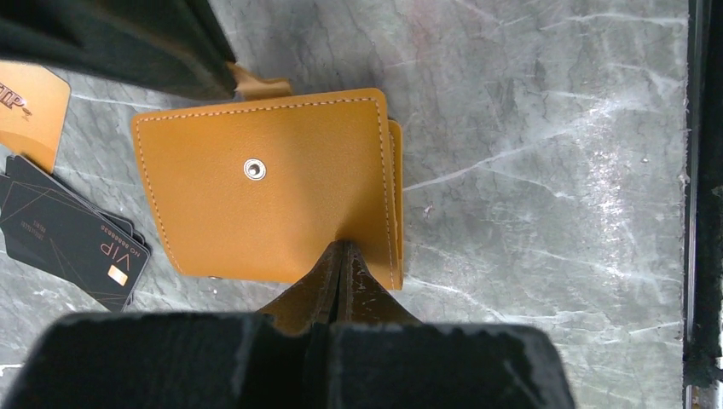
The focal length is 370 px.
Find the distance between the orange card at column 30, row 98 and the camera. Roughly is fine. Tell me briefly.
About 18 centimetres from the camera.
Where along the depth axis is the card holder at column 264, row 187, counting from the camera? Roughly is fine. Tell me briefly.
Depth: 14 centimetres.
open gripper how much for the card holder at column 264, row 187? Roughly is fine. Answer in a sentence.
That'd be about 11 centimetres.
